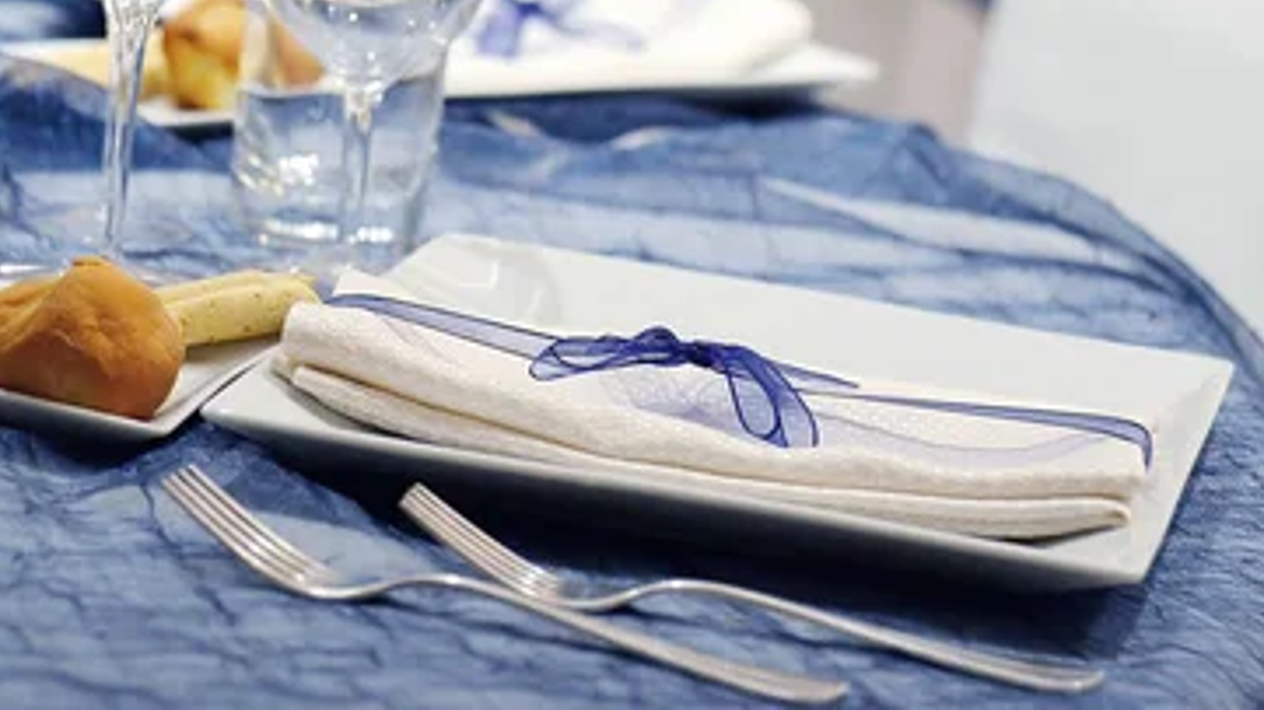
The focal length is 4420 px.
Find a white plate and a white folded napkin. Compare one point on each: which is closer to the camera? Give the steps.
White plate: at (800, 344), depth: about 142.2 cm
White folded napkin: at (709, 428), depth: about 127.0 cm
Depths: 127.0 < 142.2
Answer: white folded napkin
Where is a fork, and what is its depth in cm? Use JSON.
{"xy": [730, 592], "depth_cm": 121.5}
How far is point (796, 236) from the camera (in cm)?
161.5
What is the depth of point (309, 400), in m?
1.287
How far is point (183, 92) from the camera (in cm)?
166.0
